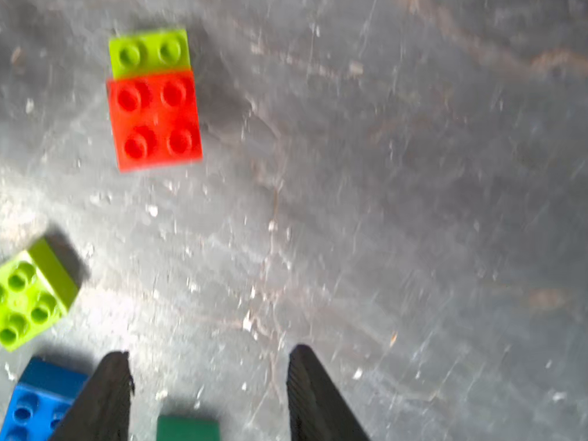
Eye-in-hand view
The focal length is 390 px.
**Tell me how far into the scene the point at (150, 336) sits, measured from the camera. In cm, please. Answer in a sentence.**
It's about 19.2 centimetres away.

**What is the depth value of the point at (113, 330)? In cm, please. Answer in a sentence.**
That's 18.6 centimetres.

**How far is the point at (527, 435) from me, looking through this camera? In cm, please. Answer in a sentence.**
Its depth is about 26.5 centimetres.

